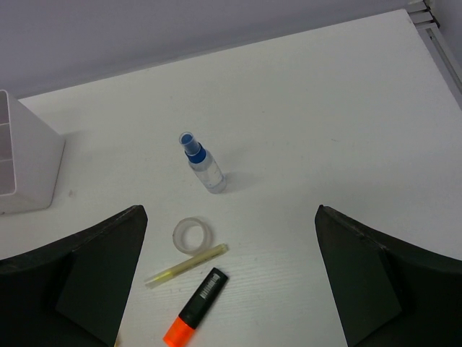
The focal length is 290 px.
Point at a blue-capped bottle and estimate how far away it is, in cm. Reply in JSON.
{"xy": [203, 163], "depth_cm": 34.8}
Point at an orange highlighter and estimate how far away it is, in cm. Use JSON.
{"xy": [180, 332], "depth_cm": 33.8}
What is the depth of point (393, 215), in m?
0.356
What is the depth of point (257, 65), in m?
0.516
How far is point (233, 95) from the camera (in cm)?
49.8
